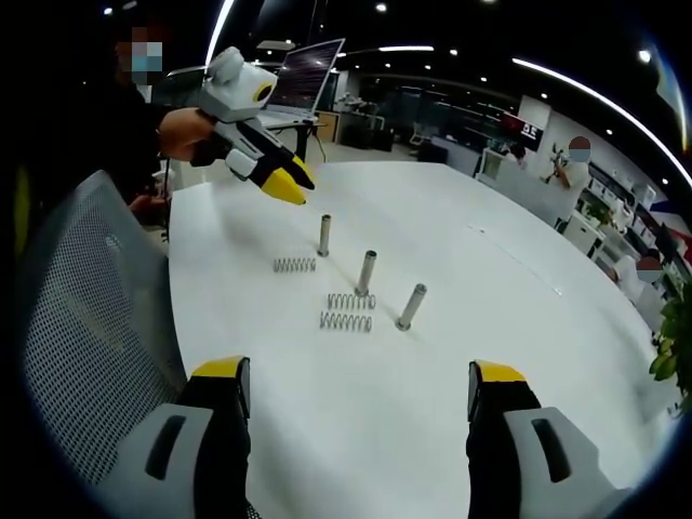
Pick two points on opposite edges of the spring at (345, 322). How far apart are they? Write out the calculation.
Actual size: about 5.4 cm
Edges: (320, 319), (371, 325)
Size in pixels = sqrt((371 - 320)^2 + (325 - 319)^2) = 51 px
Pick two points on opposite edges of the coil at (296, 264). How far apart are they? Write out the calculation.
Actual size: about 5.4 cm
Edges: (274, 264), (315, 264)
Size in pixels = 315 - 274 = 41 px
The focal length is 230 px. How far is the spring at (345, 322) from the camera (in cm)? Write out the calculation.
Distance from the camera = focal length * actual size / size in pixels = 230 * 5.4 / 51 = 24.4 cm
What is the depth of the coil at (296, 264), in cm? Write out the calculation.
Distance from the camera = focal length * actual size / size in pixels = 230 * 5.4 / 41 = 30.3 cm
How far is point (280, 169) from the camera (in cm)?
22.3
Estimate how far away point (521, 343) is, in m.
0.238
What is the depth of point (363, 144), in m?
4.372
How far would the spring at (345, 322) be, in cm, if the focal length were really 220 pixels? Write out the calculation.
Distance from the camera = focal length * actual size / size in pixels = 220 * 5.4 / 51 = 23.3 cm
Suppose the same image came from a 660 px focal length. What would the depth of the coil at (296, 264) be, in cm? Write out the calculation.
Distance from the camera = focal length * actual size / size in pixels = 660 * 5.4 / 41 = 86.9 cm
